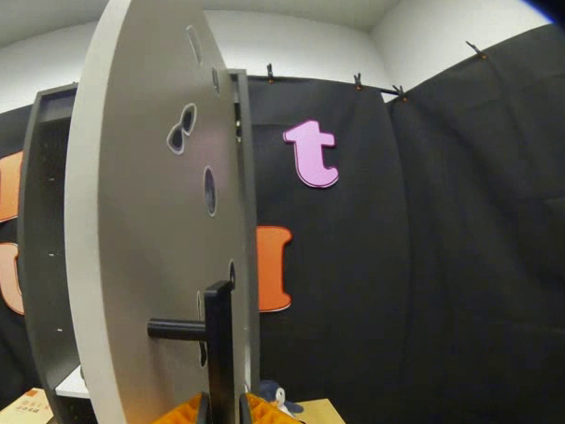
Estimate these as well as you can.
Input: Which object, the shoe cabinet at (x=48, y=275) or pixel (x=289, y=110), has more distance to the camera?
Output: pixel (x=289, y=110)
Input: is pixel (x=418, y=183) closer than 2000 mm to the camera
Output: yes
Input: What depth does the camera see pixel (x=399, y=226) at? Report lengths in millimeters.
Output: about 980 mm
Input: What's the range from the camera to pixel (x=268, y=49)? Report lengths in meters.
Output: about 1.355 m
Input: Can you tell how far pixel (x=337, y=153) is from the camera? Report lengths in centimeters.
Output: about 99.9 cm
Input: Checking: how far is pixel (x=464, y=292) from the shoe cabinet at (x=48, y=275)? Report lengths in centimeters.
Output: about 109.9 cm
